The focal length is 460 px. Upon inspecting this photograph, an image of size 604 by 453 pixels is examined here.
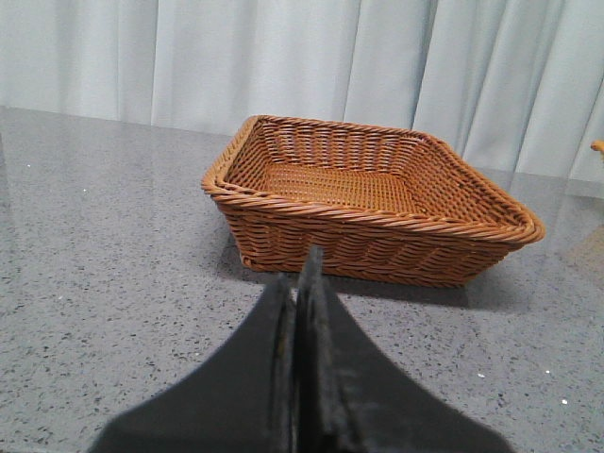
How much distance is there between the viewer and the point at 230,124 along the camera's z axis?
0.78 meters

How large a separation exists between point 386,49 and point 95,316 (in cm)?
60.9

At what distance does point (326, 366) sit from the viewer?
0.08m

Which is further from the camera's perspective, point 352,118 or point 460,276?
point 352,118

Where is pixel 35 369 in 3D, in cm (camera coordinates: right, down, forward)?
(-13.1, 8.0, 22.8)

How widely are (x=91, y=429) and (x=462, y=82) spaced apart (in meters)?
0.71

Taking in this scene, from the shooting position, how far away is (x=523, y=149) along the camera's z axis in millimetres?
791

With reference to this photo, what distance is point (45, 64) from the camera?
2.437 feet

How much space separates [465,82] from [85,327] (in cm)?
67.4

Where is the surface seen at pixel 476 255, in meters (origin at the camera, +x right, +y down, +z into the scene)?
(0.121, 0.035, 0.324)

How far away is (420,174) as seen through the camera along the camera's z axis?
1.832 feet

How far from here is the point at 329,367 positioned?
0.248 feet

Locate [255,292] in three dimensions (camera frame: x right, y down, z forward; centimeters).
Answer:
(-3.3, 6.0, 32.0)

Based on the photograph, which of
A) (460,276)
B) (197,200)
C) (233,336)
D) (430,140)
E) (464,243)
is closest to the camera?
(233,336)

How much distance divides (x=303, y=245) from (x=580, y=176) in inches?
26.84

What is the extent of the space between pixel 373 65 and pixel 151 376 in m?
0.62

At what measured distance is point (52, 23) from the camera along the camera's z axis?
71.7 centimetres

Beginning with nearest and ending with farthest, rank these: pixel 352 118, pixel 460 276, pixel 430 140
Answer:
pixel 460 276, pixel 430 140, pixel 352 118

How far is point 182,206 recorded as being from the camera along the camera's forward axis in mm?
455

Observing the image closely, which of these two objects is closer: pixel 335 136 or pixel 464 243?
pixel 464 243

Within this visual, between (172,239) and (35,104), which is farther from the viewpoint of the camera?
(35,104)

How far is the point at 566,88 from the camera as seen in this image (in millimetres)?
752

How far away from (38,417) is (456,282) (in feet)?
0.92
